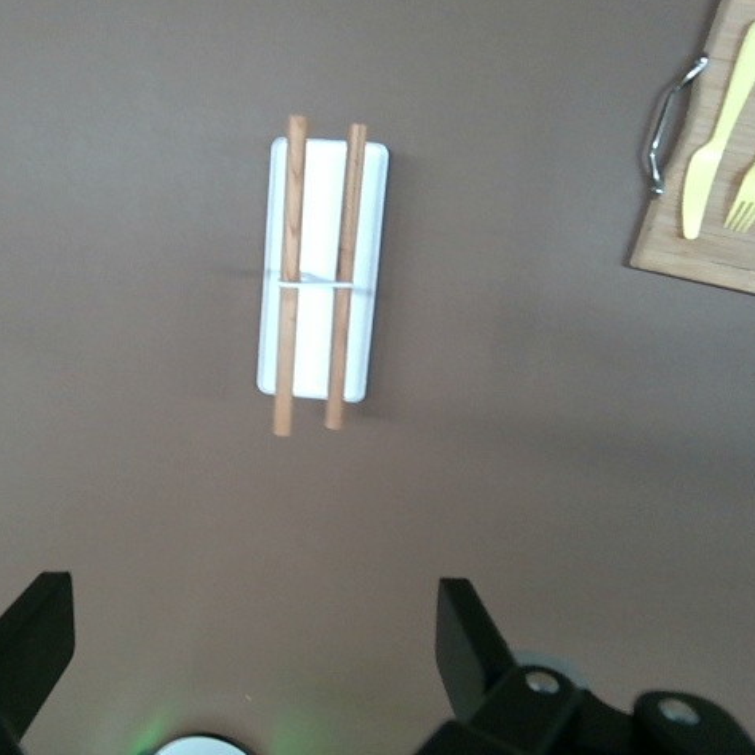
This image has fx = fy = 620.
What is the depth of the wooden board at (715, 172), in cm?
51.3
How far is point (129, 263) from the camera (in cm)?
60.7
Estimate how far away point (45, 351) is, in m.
0.64
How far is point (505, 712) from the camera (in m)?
0.10
